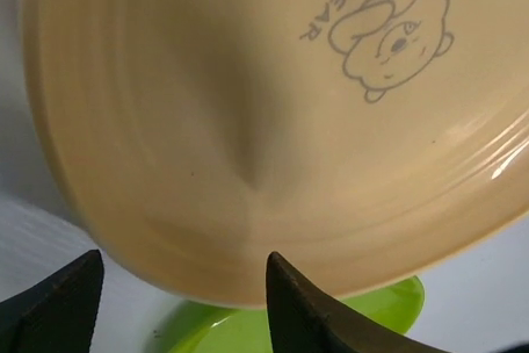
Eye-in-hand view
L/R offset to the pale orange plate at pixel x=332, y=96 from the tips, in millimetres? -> 46 to the right
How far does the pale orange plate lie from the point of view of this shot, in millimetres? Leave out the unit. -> 138
